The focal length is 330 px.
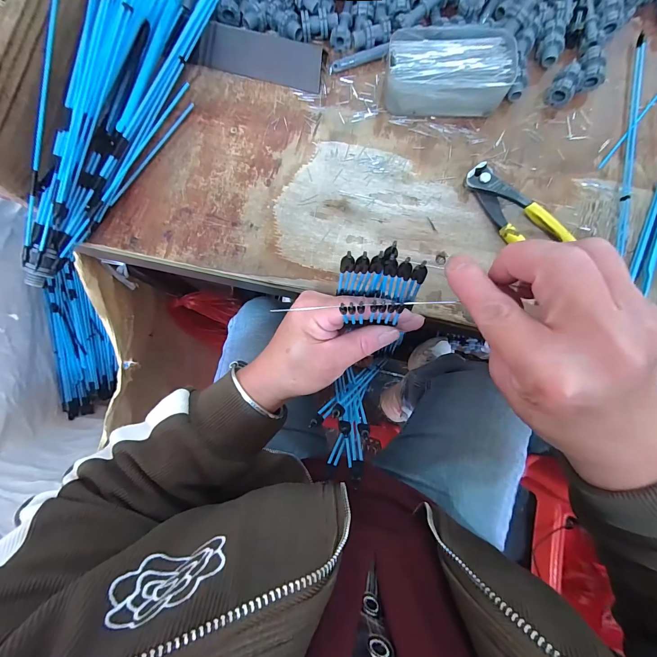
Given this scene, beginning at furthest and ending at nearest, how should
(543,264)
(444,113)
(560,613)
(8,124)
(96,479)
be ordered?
(444,113)
(8,124)
(96,479)
(560,613)
(543,264)

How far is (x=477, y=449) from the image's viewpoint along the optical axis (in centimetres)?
38.9

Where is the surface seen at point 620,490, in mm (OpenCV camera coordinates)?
(144, 79, 161)

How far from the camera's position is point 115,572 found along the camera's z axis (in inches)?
6.12

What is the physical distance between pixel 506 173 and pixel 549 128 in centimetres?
6.9

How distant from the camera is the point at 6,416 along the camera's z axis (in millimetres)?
503

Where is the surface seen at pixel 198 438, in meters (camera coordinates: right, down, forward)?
(-0.095, 0.080, 0.239)

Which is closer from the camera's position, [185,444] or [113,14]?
[185,444]

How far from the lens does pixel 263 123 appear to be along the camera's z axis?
1.113ft

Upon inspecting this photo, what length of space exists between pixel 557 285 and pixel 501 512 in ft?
1.206

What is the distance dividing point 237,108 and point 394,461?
0.463 m

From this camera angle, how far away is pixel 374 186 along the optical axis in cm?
32.8

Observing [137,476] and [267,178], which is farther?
[267,178]

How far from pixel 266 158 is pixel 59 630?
0.358 m

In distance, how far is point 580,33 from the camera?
0.338 m

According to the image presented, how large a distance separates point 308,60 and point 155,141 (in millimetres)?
177

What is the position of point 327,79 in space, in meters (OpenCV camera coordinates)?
(-0.001, -0.264, 0.348)

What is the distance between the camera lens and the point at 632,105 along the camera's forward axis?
1.109ft

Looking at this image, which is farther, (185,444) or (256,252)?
(256,252)

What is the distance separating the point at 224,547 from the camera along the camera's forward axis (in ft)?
0.550

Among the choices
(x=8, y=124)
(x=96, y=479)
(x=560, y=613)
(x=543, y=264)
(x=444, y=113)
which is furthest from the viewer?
(x=444, y=113)

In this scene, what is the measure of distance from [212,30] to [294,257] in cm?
25.0

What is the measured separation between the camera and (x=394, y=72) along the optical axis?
31.0 centimetres
